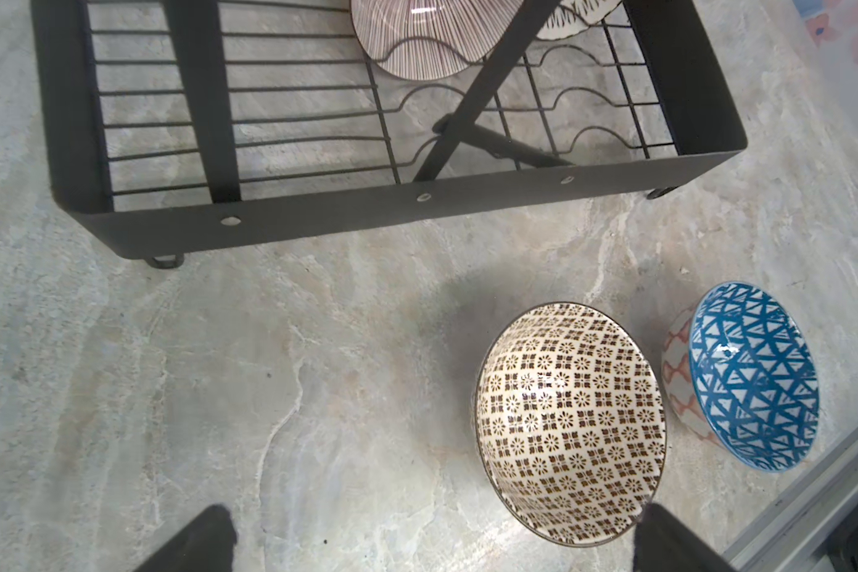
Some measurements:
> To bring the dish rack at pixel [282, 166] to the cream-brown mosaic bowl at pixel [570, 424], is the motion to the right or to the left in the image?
right
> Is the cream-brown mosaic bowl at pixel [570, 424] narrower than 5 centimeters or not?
no
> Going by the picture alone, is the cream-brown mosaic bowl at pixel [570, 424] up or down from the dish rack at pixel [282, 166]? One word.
down
